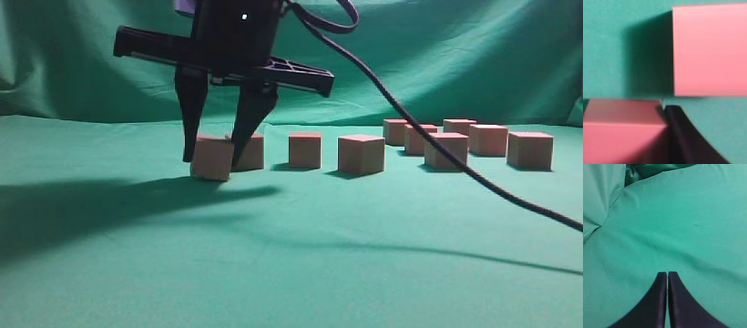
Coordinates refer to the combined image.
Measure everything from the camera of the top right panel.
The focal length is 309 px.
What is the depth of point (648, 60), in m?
0.133
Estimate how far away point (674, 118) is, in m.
0.103
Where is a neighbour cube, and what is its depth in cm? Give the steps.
Pixel: (723, 50)
Endpoints: (722, 4), (722, 96)
Size in pixels = 96 - 4 = 92 px
Actual size ≈ 3.0 cm
Depth = focal length × actual size / size in pixels = 309 × 3.0 / 92 = 10.1 cm
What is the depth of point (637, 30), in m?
0.133
